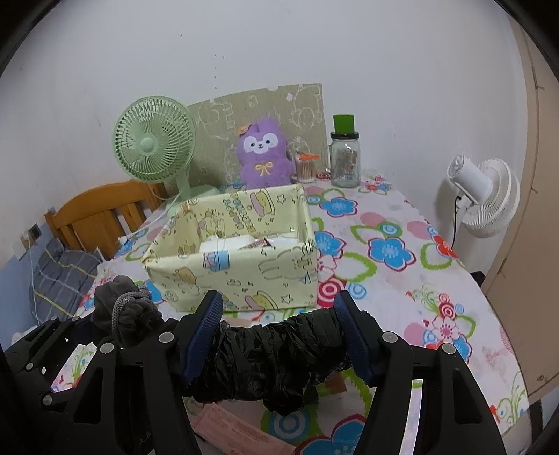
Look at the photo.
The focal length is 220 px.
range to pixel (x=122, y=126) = 35 centimeters.
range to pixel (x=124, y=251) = 43 centimeters.
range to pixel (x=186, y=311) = 27 centimeters.
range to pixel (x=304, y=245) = 20 centimeters.
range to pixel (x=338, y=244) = 34 centimeters.
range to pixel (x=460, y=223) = 54 centimeters.
